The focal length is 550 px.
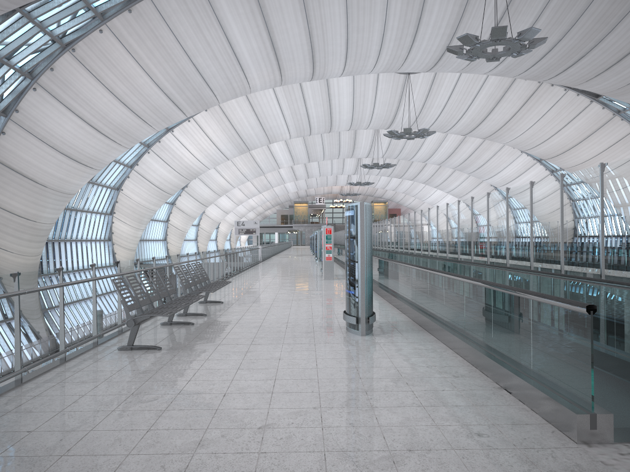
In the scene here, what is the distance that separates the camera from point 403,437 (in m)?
3.72

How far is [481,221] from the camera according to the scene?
10.5 metres

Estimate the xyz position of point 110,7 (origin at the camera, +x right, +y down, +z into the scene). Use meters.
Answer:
(-8.84, -9.88, 23.58)

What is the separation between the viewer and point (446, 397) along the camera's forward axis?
184 inches

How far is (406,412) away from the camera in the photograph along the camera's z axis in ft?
14.0

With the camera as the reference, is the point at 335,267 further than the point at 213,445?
Yes

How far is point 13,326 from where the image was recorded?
5.28 metres

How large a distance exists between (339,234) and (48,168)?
29914 mm

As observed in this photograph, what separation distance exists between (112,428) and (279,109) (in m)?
42.8

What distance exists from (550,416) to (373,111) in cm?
4487

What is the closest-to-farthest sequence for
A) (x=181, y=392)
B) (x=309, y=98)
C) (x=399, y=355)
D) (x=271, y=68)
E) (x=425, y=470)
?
(x=425, y=470), (x=181, y=392), (x=399, y=355), (x=271, y=68), (x=309, y=98)

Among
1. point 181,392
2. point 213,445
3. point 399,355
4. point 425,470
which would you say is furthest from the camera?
point 399,355

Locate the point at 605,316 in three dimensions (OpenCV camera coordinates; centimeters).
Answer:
(304, 84, 570)

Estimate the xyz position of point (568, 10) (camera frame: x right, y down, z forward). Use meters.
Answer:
(12.58, -11.23, 27.10)

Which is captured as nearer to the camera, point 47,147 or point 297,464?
point 297,464

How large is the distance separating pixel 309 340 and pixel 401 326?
5.97ft

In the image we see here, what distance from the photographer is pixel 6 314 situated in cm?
515

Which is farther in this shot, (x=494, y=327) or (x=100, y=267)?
(x=100, y=267)

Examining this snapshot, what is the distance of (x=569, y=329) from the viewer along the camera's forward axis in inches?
153

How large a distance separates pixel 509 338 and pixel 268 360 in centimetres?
262

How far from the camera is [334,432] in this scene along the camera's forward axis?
3.83 m

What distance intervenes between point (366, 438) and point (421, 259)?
37.4 feet

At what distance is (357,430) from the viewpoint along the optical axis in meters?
3.87
